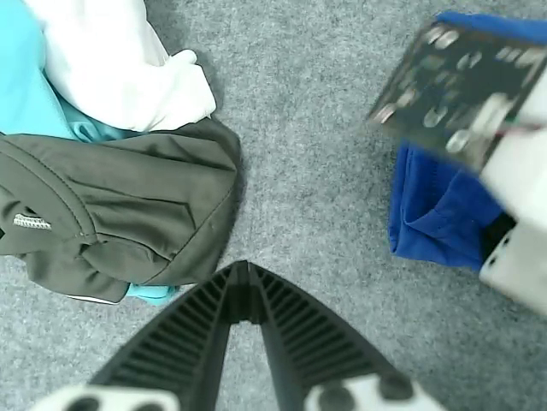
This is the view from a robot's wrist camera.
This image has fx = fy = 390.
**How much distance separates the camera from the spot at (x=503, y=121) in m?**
Around 0.103 metres

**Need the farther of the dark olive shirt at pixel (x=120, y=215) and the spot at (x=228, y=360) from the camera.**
The spot at (x=228, y=360)

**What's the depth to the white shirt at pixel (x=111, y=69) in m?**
Around 0.227 metres

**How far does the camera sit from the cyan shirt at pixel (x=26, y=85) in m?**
Around 0.216 metres

